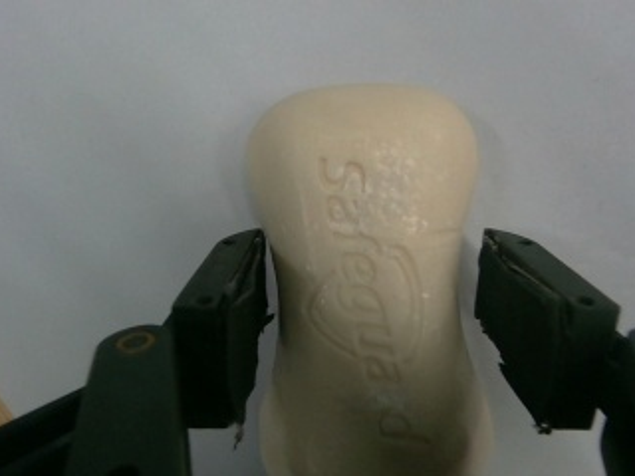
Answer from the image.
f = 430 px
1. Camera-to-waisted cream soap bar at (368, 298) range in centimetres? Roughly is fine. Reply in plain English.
Judging by eye, the waisted cream soap bar at (368, 298) is 8 cm from the camera.
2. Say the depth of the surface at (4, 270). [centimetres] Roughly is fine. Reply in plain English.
From where the picture was taken, the surface at (4, 270) is about 12 cm away.
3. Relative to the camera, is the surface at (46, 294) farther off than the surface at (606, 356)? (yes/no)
Yes.
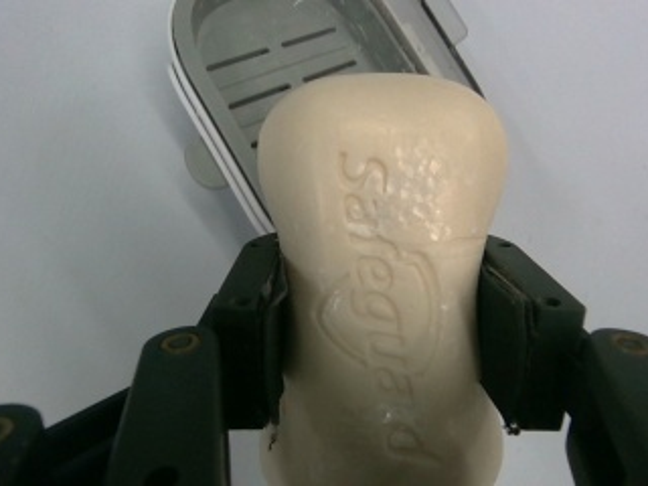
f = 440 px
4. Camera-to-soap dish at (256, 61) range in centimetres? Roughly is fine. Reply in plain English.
Judging by eye, the soap dish at (256, 61) is 16 cm from the camera.
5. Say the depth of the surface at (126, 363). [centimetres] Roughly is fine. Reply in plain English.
From where the picture was taken, the surface at (126, 363) is about 18 cm away.
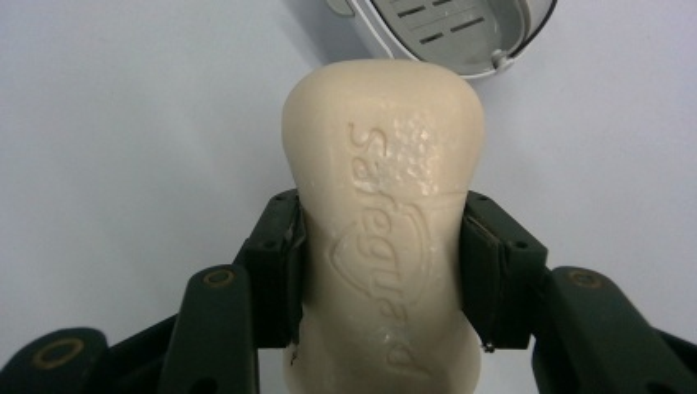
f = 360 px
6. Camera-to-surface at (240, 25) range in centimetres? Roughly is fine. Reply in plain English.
Judging by eye, the surface at (240, 25) is 20 cm from the camera.
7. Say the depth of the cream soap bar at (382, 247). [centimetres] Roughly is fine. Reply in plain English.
From where the picture was taken, the cream soap bar at (382, 247) is about 8 cm away.
